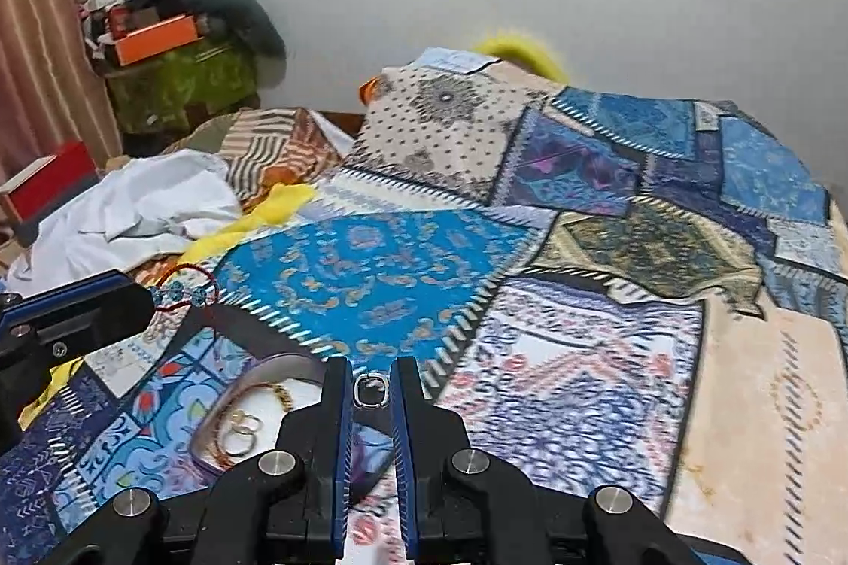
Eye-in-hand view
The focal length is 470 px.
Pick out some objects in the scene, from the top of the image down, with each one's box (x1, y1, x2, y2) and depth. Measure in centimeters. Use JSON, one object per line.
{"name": "orange box", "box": [114, 15, 200, 66], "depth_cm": 131.6}
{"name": "yellow fluffy object", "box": [473, 32, 568, 84], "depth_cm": 130.0}
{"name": "green storage box", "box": [106, 37, 257, 135], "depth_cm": 140.9}
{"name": "white cloth", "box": [310, 110, 356, 159], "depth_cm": 103.5}
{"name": "white cloth", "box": [5, 150, 242, 297], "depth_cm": 77.8}
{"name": "yellow fluffy object", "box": [179, 183, 315, 263], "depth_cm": 64.1}

